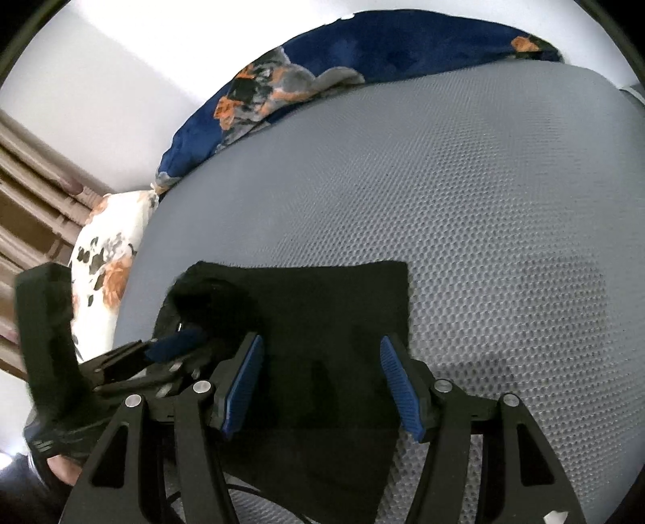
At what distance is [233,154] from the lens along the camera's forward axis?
1.448 ft

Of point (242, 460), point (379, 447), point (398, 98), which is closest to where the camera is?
point (379, 447)

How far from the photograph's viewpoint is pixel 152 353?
160mm

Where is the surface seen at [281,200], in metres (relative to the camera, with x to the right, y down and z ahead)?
(-0.046, -0.087, 0.284)

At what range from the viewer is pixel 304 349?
186mm

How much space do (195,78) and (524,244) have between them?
0.658 meters

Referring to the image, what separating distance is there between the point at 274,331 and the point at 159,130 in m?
0.708

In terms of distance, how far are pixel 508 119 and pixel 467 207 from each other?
13.6 centimetres

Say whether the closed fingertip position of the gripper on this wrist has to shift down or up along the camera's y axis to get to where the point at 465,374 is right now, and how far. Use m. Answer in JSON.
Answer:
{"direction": "down", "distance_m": 0.026}

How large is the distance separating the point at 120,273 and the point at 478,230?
80.9 centimetres

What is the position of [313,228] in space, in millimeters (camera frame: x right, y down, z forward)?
(-6, -44, 239)

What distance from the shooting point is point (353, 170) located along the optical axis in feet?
0.796

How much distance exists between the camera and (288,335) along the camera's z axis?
0.197 metres

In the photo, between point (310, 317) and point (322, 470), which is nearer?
point (322, 470)

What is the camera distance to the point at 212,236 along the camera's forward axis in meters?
0.343

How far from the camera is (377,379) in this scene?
0.152m

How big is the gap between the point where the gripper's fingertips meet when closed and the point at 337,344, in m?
0.051

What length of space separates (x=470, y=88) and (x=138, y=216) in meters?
0.856

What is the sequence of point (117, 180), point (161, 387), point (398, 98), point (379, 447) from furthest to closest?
point (117, 180) → point (398, 98) → point (379, 447) → point (161, 387)

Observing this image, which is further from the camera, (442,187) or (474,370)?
(442,187)

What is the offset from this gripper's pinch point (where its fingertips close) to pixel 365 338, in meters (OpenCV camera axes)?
(0.030, 0.009, 0.039)

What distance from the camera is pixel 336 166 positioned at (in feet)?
0.849

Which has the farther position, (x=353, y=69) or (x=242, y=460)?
(x=353, y=69)

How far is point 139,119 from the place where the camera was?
1.564 ft

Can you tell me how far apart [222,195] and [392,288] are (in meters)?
0.334

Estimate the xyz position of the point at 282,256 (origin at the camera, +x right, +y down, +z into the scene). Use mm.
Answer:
(-38, -17, 246)

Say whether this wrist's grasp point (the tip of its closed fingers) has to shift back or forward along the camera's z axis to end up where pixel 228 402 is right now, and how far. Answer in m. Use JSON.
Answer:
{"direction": "back", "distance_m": 0.059}
